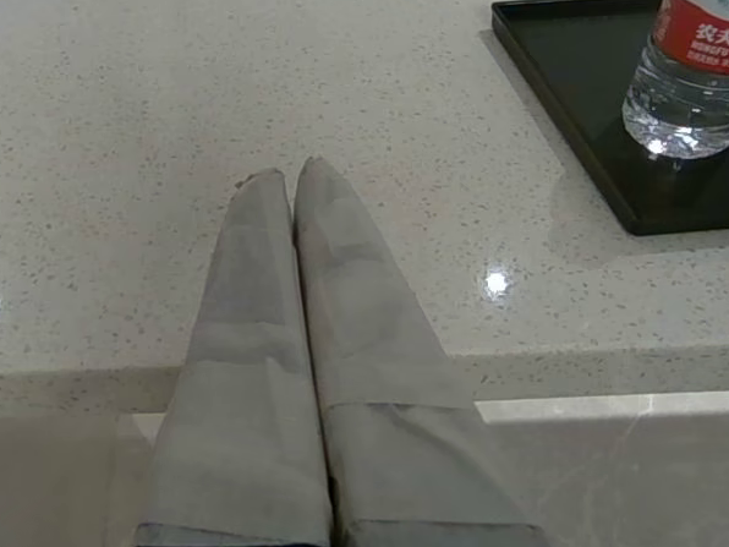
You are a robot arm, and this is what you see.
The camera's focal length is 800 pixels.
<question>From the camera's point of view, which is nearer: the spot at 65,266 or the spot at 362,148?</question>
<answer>the spot at 65,266</answer>
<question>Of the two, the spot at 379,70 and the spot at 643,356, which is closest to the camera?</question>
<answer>the spot at 643,356</answer>
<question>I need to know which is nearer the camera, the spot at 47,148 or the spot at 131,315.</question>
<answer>the spot at 131,315</answer>
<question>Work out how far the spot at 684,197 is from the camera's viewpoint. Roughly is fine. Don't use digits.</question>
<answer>forty-eight centimetres</answer>
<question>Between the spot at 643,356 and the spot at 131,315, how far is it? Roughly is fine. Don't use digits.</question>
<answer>twenty-four centimetres</answer>
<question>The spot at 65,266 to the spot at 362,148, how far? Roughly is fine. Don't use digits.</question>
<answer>nineteen centimetres</answer>
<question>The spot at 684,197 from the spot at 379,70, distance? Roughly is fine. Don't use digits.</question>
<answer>twenty centimetres</answer>
